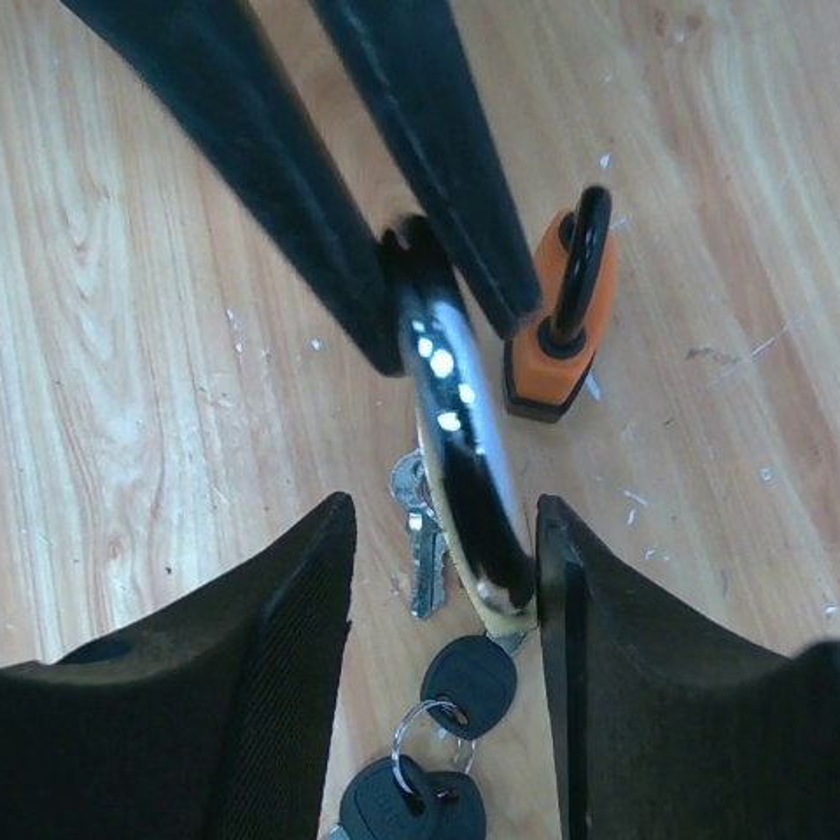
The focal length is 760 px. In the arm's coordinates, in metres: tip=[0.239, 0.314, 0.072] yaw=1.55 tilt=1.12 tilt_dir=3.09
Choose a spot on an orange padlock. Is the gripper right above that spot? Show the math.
Orange padlock: pixel (553, 349)
Where the gripper would land: (443, 538)
Gap right in the picture ≈ 0.023 m
Gap up in the picture ≈ 0.037 m
Picture right, in the arm's axes = (cos(yaw), sin(yaw)) = (cos(1.55), sin(1.55)) = (0.021, 1.000)
Picture up, in the arm's axes = (-sin(yaw), cos(yaw)) = (-1.000, 0.021)
Move = gap right * picture right + gap up * picture up = 0.023 * (0.021, 1.000) + 0.037 * (-1.000, 0.021) = (-0.037, 0.024) m
New position = tip + move = (0.239, 0.314) + (-0.037, 0.024) = (0.202, 0.338) m
Distance to move = sqrt((-0.037)^2 + 0.024^2) = 0.044 m
Lined up (within 0.02 m)? 0.044 >= 0.02, so no
